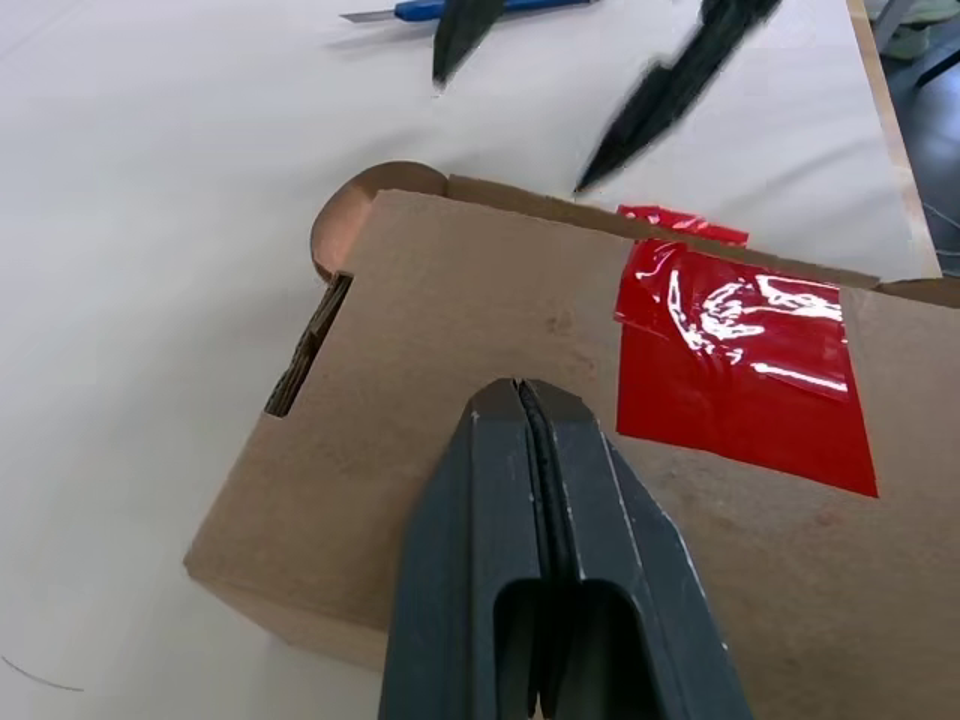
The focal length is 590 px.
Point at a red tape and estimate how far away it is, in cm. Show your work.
Pixel: (738, 371)
Endpoints: (622, 331), (855, 389)
Size in the image = sqrt((855 - 622)**2 + (389 - 331)**2) = 240 px
True size ~ 4.5 cm
Distance from the camera = focal length * true size / size in the image = 590 * 4.5 / 240 = 11.1 cm
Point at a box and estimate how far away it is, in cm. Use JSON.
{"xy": [468, 284], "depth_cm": 12.0}
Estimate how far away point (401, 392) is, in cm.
10.5
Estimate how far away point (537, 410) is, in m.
0.09
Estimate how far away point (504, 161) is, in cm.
22.2
